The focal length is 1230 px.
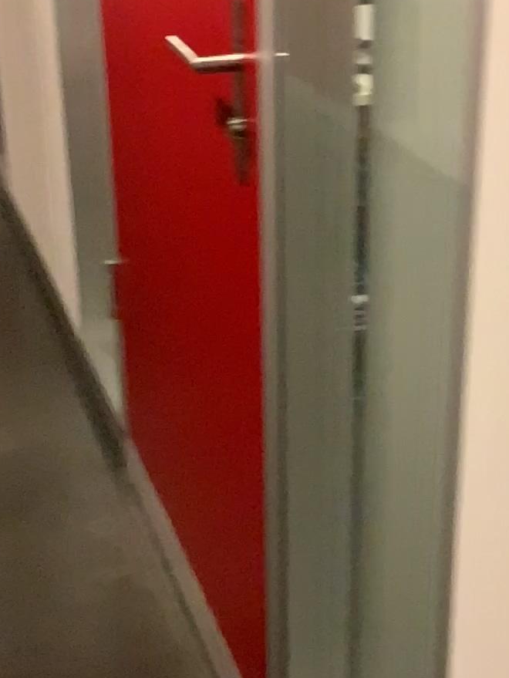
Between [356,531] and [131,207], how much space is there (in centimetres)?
92

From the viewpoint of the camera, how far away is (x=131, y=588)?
2283 mm

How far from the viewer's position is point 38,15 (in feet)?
10.0

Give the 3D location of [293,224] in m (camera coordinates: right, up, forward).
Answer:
(0.04, 0.13, 1.42)

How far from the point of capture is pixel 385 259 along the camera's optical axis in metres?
1.35

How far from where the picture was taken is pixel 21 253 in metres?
3.89

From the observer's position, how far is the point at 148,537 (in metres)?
2.43

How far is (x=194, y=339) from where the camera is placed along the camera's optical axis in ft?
6.10

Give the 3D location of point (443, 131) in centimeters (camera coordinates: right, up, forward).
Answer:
(19, 21, 123)

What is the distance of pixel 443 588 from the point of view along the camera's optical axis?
1.29m

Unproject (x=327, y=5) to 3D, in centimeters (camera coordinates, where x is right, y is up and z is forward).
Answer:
(8, 35, 130)

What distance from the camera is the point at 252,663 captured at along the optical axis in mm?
1826

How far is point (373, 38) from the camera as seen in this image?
1287mm
